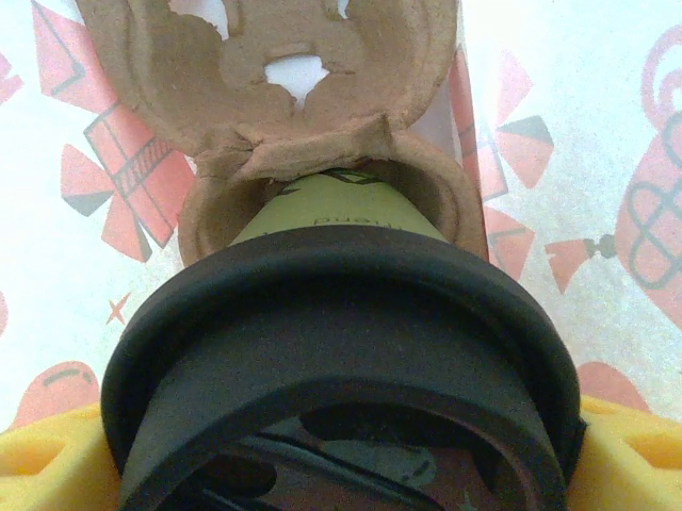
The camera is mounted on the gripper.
Prompt: Looking at this photo, is point (310, 440) farther from the camera than the cardboard carrier at (266, 73)?
A) No
B) Yes
Response: A)

Prompt: How much distance separates the camera from point (323, 365)?
A) 11 millimetres
B) 51 millimetres
C) 113 millimetres
D) 23 millimetres
Response: B)

Prompt: How far off is the cardboard carrier at (266, 73) from the coffee cup at (333, 213)?
A) 98 millimetres
B) 55 millimetres
C) 173 millimetres
D) 306 millimetres
Response: A)

Prompt: From where this photo was taken, how far away is the coffee cup at (333, 213)?
A) 47 millimetres
B) 83 millimetres
Response: B)

Prompt: Find the depth of point (419, 75).
A) 130 millimetres
B) 237 millimetres
C) 71 millimetres
D) 39 millimetres
Response: A)

Prompt: I need to know if point (378, 49) is closer than 300 millimetres to the camera.
A) No
B) Yes
Response: B)

Prompt: Looking at this photo, would you say point (227, 44) is nearer to the camera than point (468, 286)?
A) Yes
B) No
Response: B)

